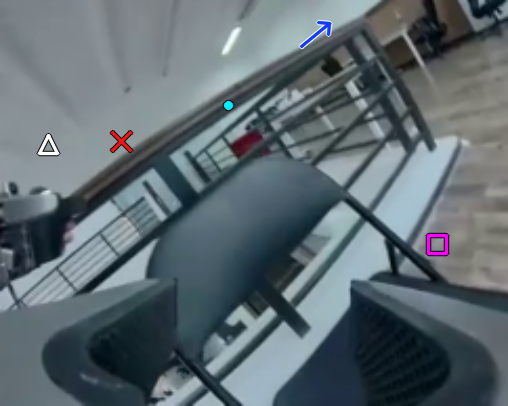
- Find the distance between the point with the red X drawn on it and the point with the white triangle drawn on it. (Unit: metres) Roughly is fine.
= 1.9
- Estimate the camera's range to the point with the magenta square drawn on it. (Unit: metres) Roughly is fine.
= 1.0
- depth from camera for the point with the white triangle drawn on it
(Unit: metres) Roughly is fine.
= 4.8
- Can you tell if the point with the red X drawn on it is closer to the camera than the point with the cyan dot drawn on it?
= No.
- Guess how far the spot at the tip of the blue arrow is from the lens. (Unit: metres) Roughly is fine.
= 4.5
